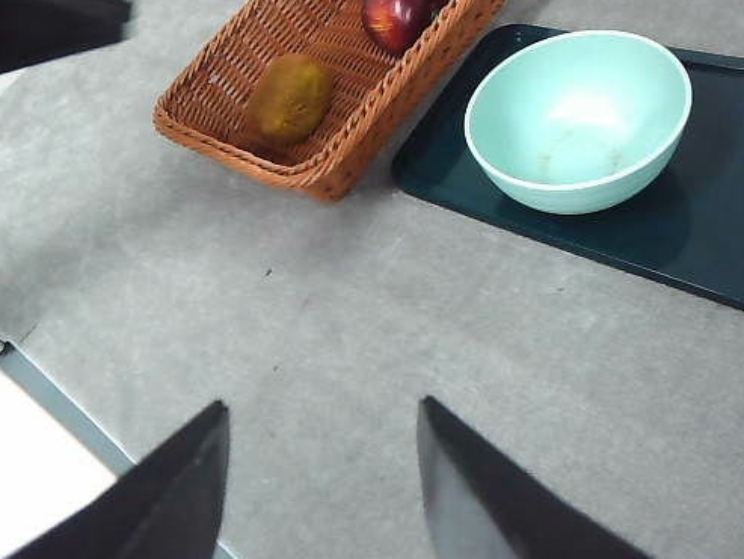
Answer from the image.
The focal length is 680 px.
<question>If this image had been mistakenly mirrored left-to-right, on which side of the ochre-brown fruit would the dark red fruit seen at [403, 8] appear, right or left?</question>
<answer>left</answer>
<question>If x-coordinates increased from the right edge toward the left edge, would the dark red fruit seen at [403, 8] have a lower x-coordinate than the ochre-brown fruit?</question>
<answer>yes</answer>
